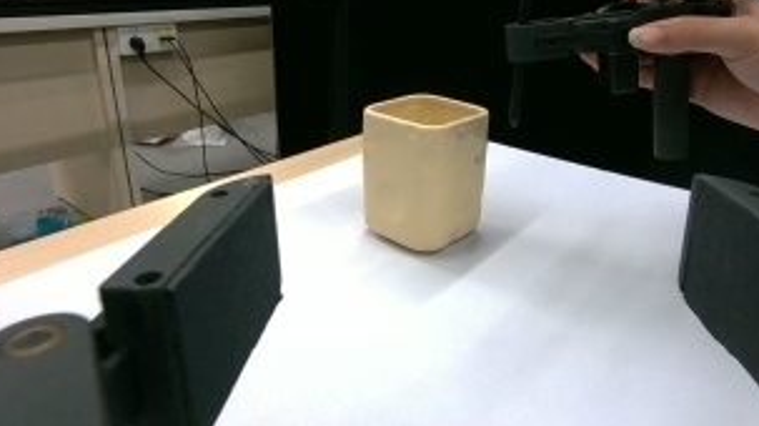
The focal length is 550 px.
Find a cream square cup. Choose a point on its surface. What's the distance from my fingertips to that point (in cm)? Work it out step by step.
Where the fingertips would meet: pixel (484, 204), depth ~ 11.4 cm
Cream square cup: pixel (424, 136), depth ~ 40.4 cm
Ahead = object depth - fingertip depth = 40.4 - 11.4 = 29.0 cm
Right of the fingertips ~ -2.0 cm
Down from the fingertips ~ -3.1 cm
Distance = sqrt(ahead**2 + right**2 + down**2) = sqrt(29.0**2 + (-2.0)**2 + (-3.1)**2) = 29.2 cm
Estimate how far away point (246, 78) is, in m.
1.86
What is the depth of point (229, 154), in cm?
187.5
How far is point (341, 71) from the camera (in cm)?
156.1
